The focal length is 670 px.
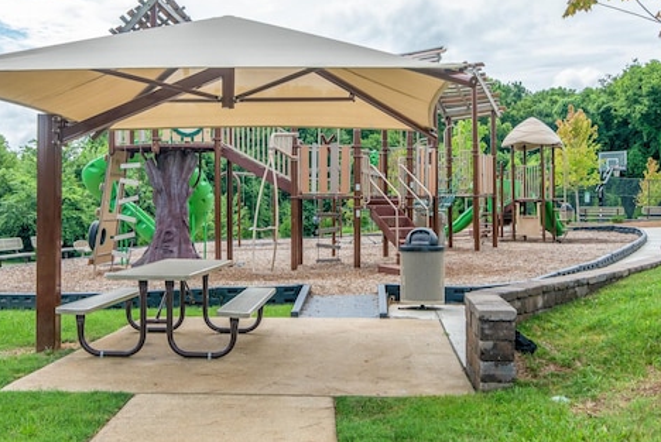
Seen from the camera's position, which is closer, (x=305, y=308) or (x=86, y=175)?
(x=305, y=308)

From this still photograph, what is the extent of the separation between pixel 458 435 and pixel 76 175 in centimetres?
2407

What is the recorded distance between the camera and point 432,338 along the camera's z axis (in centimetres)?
666

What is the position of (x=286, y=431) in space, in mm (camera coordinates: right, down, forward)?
(-263, 1239, 3957)

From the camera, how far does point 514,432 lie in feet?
12.1

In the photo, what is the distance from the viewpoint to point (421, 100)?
23.3 feet

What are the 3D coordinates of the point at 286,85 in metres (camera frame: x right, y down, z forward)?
(-0.52, -1.57, 7.76)

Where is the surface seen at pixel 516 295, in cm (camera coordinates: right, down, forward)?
(182, 73, 662)

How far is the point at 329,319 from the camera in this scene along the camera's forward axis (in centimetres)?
779

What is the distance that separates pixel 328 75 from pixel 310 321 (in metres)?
2.89

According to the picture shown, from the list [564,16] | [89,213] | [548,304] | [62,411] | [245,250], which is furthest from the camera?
[89,213]

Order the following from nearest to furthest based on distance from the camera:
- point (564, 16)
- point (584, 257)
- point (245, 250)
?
point (564, 16)
point (584, 257)
point (245, 250)

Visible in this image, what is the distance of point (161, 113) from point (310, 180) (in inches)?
173

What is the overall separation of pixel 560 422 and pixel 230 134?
40.9ft

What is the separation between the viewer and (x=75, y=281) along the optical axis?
1145 centimetres

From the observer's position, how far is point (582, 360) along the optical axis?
5.28 metres

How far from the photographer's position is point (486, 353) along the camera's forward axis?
4.67 m

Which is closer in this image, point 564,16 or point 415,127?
point 564,16

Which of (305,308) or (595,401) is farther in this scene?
(305,308)

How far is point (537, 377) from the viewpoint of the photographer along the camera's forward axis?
4967mm

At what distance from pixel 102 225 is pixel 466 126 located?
26.7m

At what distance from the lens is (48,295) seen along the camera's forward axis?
6.08 m

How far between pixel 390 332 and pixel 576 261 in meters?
7.58
